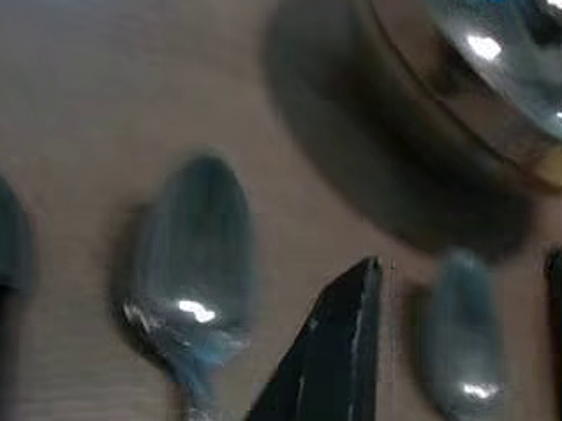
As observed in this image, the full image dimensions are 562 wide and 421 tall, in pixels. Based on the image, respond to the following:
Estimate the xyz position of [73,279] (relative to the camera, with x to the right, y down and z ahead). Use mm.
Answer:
(-51, 17, 191)

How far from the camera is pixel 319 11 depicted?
0.33 m

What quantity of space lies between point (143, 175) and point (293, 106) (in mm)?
79

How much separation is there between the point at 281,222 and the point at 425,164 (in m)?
0.09

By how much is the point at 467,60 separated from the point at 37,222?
5.68 inches

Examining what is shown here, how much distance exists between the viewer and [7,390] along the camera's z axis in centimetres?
16.9

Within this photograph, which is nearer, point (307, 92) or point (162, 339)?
point (162, 339)

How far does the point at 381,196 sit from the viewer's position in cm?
27.8

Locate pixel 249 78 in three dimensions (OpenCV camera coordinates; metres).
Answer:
(-0.011, -0.050, 0.273)

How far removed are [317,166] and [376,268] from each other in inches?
6.59

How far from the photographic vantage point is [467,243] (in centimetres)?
29.2

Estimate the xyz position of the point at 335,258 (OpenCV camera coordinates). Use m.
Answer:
(0.019, 0.016, 0.246)

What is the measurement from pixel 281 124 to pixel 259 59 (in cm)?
3.1

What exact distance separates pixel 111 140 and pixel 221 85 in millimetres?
55

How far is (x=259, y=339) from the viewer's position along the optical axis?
0.21m

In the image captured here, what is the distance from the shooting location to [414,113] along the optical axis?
268mm

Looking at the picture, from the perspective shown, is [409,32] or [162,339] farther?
[409,32]

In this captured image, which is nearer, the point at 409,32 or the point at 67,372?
the point at 67,372

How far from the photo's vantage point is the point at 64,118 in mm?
216

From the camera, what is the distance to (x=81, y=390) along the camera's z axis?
0.18 m

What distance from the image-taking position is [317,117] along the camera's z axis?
0.28 meters
